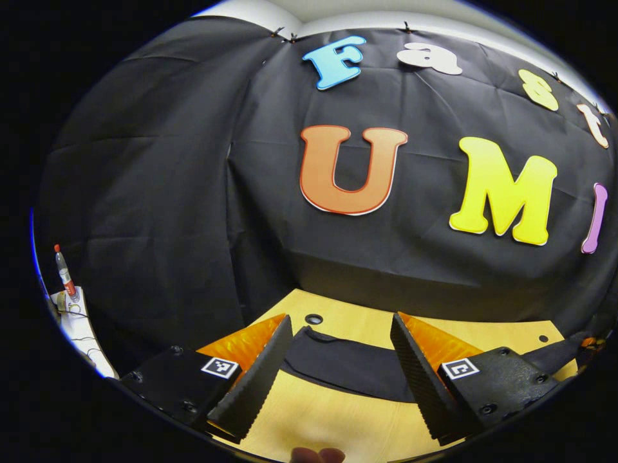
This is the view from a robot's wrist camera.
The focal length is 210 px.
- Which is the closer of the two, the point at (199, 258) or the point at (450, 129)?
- Should be the point at (450, 129).
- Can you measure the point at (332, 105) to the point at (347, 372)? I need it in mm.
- Estimated: 833 mm.
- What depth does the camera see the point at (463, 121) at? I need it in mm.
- Somewhere near 360 mm.
